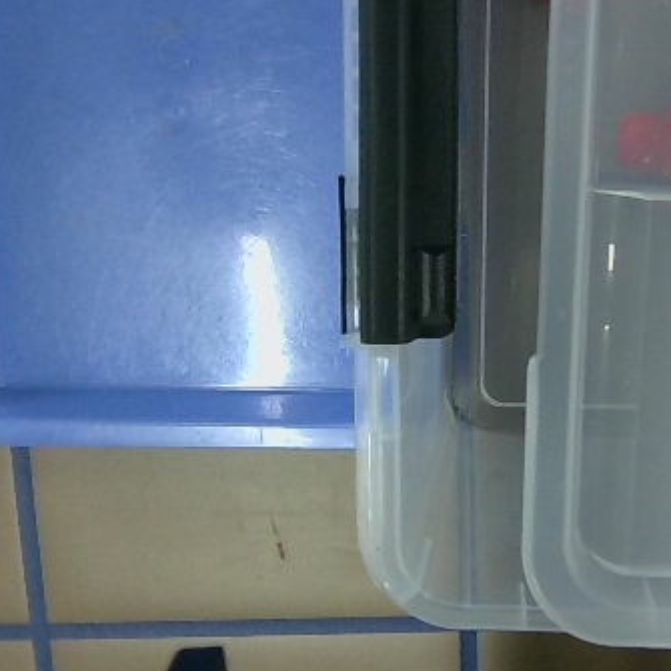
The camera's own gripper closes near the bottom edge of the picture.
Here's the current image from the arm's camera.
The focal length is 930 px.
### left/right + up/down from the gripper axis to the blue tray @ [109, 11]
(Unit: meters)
0.179 meters to the left, then 0.178 meters up

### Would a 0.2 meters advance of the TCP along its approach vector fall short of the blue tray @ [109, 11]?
yes

